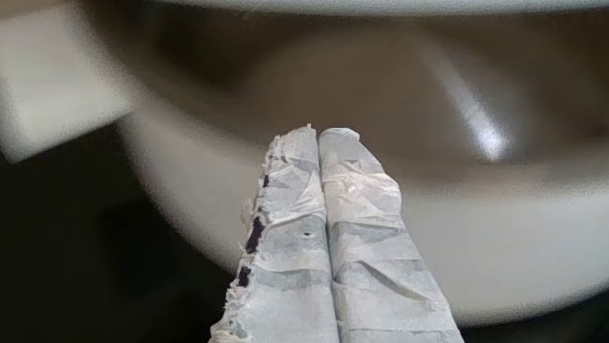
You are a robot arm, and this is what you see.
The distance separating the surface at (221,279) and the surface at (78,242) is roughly 3.0 inches.
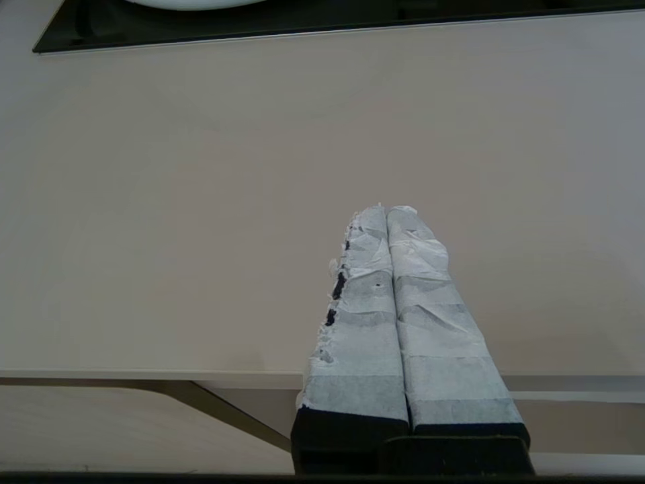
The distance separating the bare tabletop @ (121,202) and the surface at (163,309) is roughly 3.6 inches.
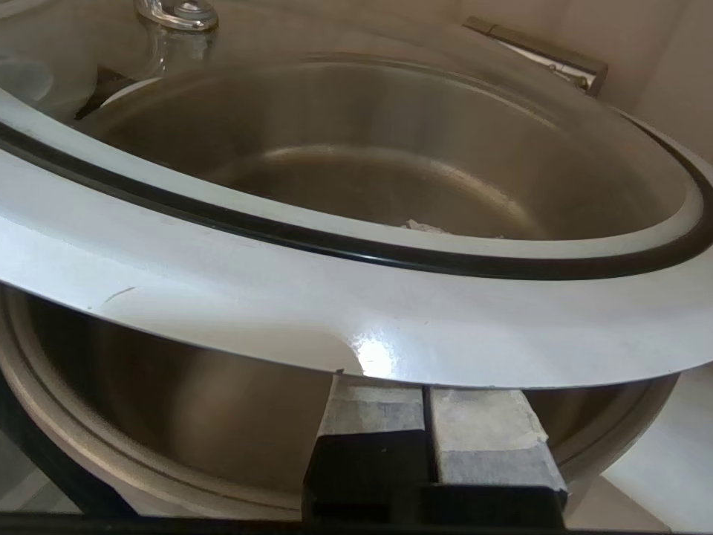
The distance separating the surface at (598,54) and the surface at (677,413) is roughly 10.3 inches.
